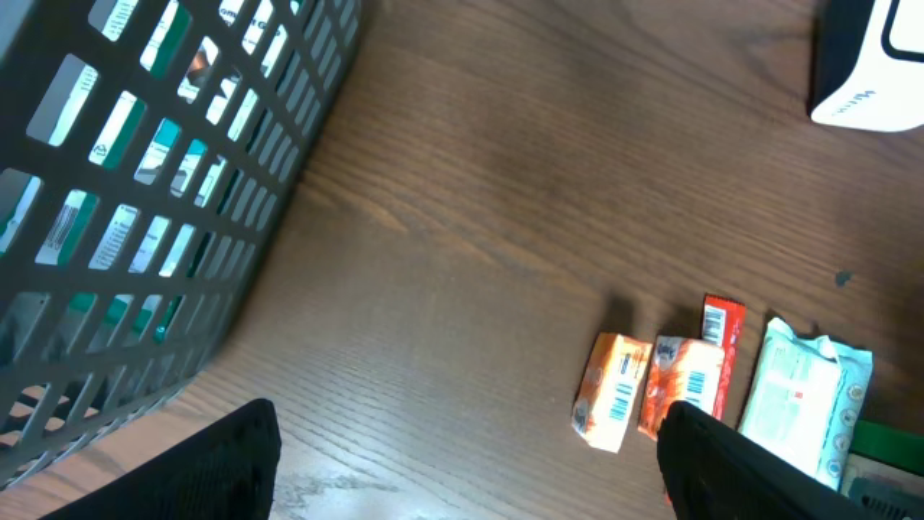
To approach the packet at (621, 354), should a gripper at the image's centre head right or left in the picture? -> right
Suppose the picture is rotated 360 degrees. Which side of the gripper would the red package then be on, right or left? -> right
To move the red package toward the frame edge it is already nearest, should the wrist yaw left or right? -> left
